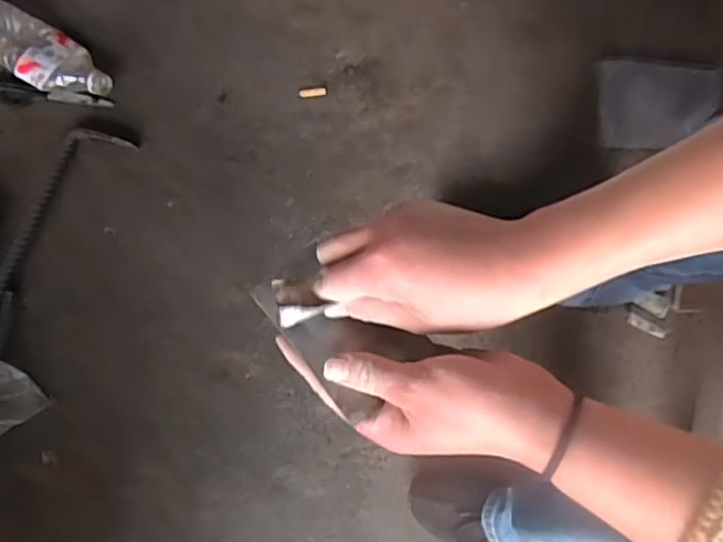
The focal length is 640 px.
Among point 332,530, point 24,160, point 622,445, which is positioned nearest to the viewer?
point 622,445

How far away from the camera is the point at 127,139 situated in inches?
33.84

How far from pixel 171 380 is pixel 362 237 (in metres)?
0.522

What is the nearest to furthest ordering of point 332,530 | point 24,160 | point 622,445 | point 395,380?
point 622,445 < point 395,380 < point 332,530 < point 24,160

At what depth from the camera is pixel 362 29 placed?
90.7 centimetres

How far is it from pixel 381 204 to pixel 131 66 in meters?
0.393

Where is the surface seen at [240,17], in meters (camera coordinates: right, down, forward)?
(-0.170, -0.355, 0.905)

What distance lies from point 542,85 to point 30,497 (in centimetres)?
86.3

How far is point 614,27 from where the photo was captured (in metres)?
0.933

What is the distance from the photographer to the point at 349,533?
2.531 feet

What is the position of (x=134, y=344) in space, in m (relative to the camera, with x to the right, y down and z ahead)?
(-0.291, 0.095, 0.807)

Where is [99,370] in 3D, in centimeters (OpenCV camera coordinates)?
(-32.9, 12.5, 79.1)

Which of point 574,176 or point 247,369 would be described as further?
point 574,176

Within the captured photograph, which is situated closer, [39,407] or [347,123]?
[39,407]

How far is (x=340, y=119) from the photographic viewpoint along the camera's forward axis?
2.897 ft

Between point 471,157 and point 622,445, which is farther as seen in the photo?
point 471,157

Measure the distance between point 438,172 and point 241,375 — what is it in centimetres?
38.8

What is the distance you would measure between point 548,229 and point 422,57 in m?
0.623

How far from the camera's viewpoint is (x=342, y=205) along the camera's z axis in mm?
876

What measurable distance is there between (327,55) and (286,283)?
1.944 ft

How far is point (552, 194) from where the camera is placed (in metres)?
0.886

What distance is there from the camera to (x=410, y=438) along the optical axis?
0.341 meters

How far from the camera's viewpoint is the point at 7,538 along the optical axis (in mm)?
761
